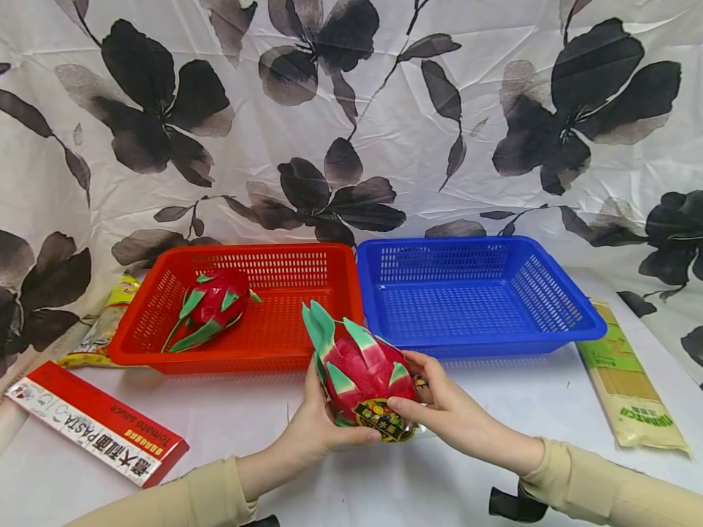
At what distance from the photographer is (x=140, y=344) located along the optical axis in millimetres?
520

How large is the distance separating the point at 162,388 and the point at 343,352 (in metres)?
0.34

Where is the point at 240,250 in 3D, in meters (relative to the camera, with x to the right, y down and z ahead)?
(-0.216, -0.029, 0.686)

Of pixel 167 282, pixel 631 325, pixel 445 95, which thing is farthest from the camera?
pixel 631 325

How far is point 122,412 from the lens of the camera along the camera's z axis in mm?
480

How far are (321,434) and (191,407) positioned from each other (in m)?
0.27

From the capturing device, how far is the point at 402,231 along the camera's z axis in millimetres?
678

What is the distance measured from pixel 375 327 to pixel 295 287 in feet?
0.79

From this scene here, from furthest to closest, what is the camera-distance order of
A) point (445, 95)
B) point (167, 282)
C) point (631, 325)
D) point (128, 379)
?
point (631, 325), point (167, 282), point (128, 379), point (445, 95)

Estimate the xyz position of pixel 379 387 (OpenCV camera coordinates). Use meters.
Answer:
(0.028, 0.140, 0.363)

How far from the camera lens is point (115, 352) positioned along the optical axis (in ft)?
1.57

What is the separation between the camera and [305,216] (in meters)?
0.68

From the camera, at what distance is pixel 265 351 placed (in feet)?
1.93

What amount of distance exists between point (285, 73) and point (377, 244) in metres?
0.35

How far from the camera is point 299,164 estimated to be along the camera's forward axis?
1.970ft

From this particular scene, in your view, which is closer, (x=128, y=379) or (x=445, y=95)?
(x=445, y=95)

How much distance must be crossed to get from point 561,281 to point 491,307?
0.428ft

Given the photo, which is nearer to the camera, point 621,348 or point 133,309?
point 133,309

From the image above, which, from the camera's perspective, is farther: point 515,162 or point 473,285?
point 473,285

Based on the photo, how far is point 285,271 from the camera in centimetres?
69.1

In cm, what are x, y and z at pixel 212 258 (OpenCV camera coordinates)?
(-27.2, -1.0, 69.0)

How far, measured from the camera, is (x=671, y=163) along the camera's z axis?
0.51 meters

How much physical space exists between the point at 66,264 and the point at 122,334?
0.17m
